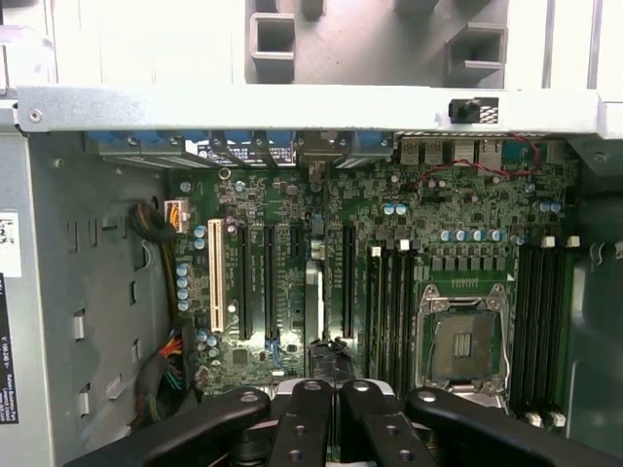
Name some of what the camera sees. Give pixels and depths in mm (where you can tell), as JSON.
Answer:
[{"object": "CPU socket", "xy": [463, 345], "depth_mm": 314}, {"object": "thin grey strip", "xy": [313, 291]}]

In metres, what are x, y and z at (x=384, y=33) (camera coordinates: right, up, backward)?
(0.059, 0.162, -0.301)

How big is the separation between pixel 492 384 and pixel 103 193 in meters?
0.320

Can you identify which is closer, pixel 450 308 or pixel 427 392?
pixel 427 392

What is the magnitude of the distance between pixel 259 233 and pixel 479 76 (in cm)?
20.7

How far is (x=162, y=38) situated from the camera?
0.300 metres

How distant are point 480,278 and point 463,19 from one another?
0.683 feet

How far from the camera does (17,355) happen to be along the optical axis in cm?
15.6

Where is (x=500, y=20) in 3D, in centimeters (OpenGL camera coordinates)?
(15.3, 17.5, -30.6)

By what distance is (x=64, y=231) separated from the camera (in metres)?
0.171

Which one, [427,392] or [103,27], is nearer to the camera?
[427,392]

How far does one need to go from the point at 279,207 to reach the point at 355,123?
0.521 ft

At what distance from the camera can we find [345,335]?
308 mm

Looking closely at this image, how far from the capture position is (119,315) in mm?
224

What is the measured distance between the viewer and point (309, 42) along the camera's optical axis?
300 mm

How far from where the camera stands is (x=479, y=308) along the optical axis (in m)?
0.311

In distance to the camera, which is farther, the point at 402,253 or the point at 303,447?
the point at 402,253

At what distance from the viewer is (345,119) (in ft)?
0.479
